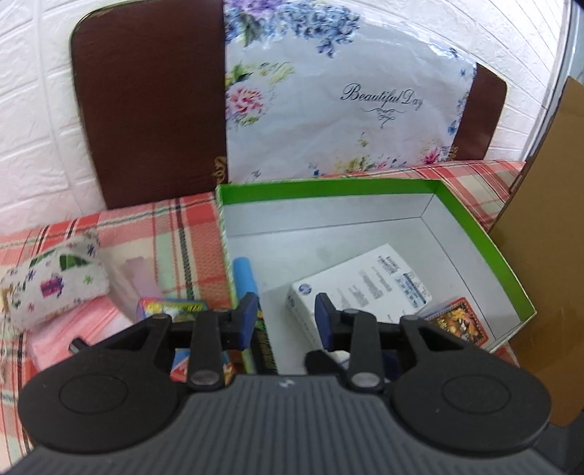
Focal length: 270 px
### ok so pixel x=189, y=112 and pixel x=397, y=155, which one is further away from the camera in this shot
pixel x=397, y=155

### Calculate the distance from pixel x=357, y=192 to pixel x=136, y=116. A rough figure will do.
257 mm

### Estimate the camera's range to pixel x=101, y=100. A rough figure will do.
215 mm

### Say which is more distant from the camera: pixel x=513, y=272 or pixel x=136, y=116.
pixel x=136, y=116

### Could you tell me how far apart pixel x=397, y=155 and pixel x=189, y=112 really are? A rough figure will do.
356 mm

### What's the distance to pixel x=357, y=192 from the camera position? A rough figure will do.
285 mm

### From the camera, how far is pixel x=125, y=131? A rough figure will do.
252 mm

